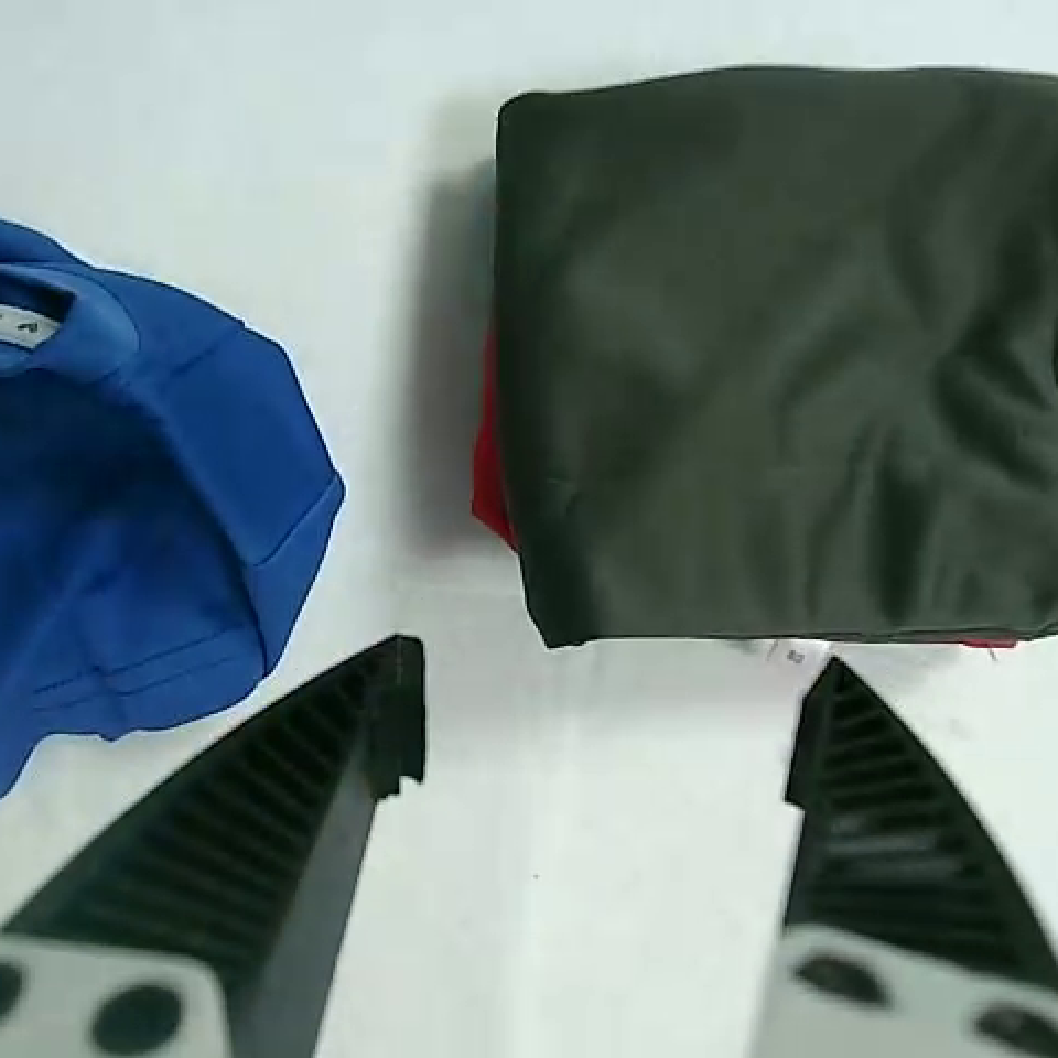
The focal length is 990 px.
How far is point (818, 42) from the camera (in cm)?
33.7
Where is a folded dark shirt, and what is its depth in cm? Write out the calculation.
Pixel: (810, 353)
Opposite edges: (818, 69), (818, 638)
Size in the image = 638 - 69 = 569 px
True size: about 15.1 cm
Depth = focal length * true size / size in the image = 990 * 15.1 / 569 = 26.3 cm
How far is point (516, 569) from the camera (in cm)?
29.6
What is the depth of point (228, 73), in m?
0.303
